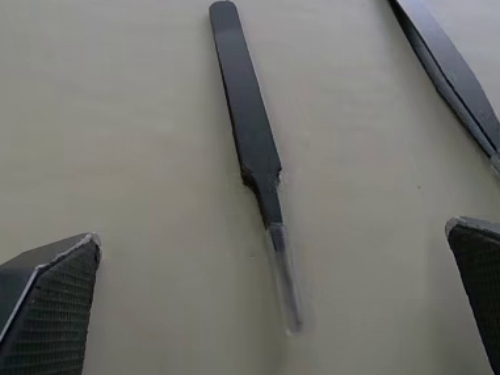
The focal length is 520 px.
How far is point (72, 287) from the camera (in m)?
0.084
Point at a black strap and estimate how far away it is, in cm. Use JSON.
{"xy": [457, 85], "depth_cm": 13.6}
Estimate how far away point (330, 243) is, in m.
0.107
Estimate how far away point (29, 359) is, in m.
0.066
